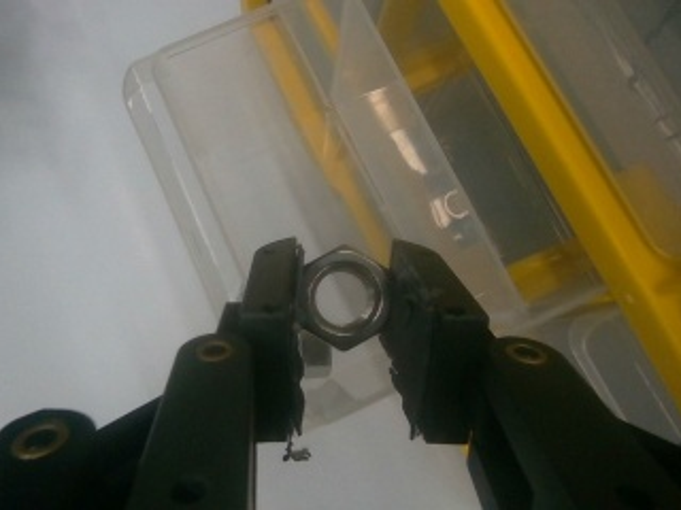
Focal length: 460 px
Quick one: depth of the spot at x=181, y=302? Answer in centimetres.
~31.2 cm

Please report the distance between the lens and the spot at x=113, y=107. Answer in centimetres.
~33.0 cm

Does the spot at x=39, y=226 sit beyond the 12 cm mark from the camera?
Yes

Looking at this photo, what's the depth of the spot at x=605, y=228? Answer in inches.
~4.8 in

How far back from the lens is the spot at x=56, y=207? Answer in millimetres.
~312 mm

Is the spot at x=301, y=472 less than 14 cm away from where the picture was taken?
No

